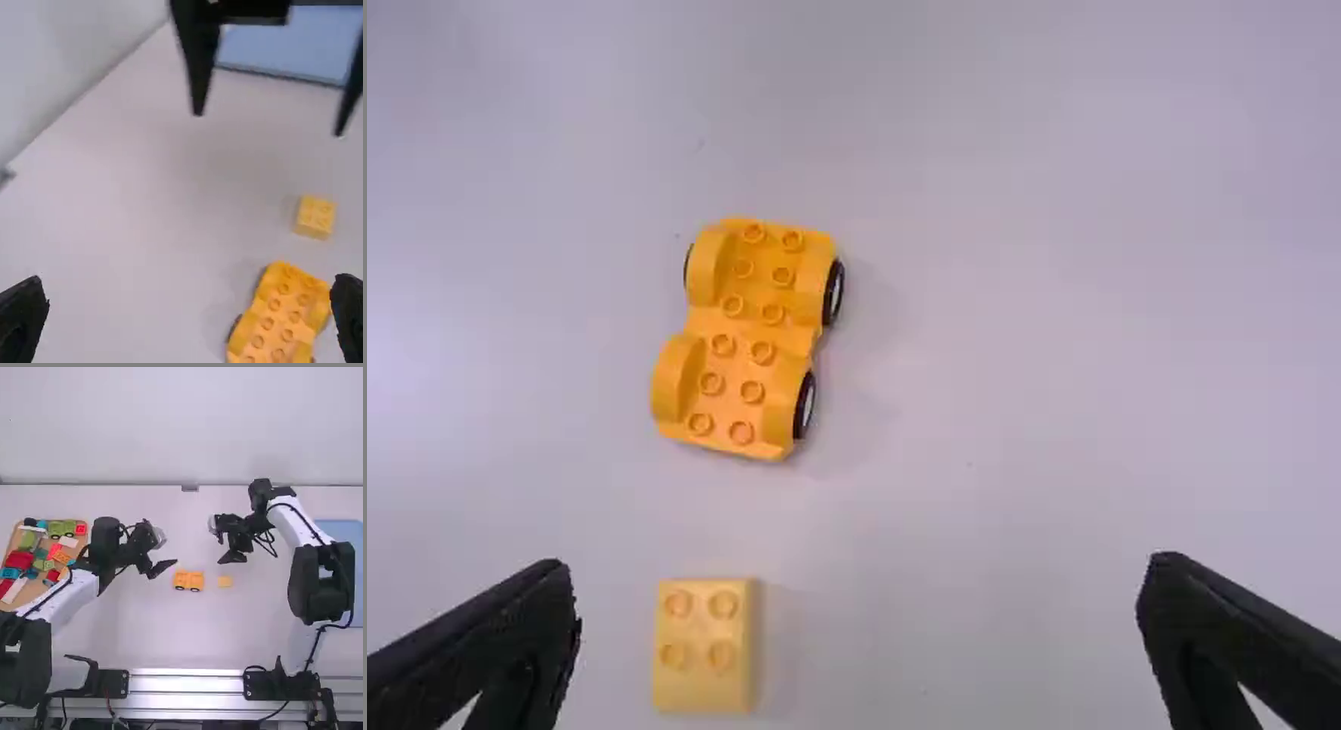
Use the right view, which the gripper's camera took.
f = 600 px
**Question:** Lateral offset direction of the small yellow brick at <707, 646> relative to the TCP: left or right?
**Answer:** Left

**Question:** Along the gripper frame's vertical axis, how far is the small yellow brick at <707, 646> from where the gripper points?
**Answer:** 0.101 m down

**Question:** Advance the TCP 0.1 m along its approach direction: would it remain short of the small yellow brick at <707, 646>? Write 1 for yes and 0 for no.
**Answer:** 0

